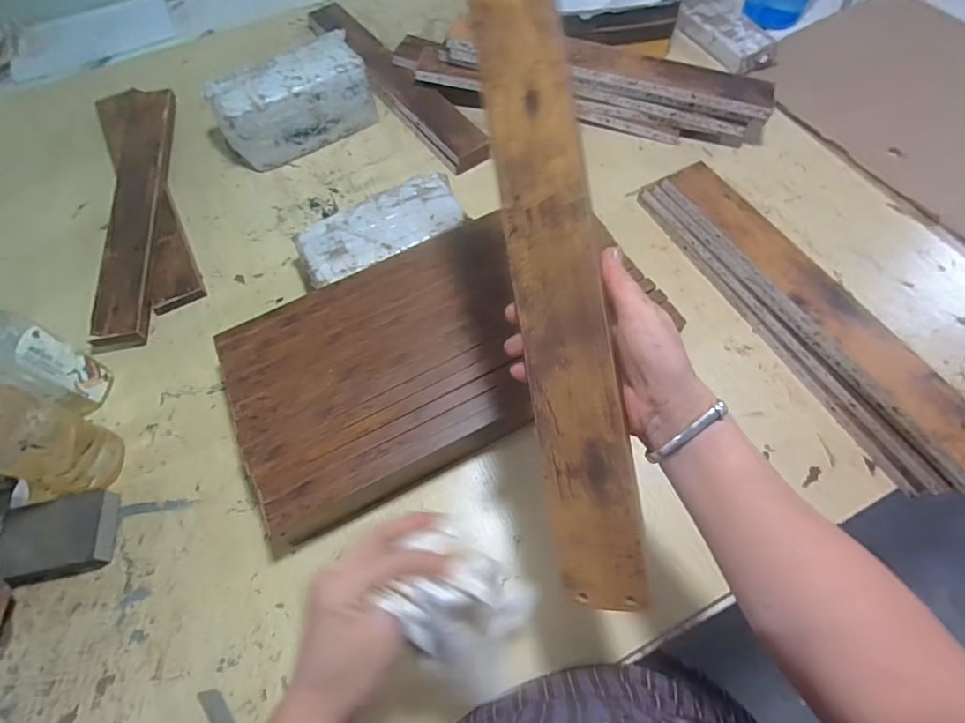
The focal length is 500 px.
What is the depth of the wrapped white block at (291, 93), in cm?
74.3
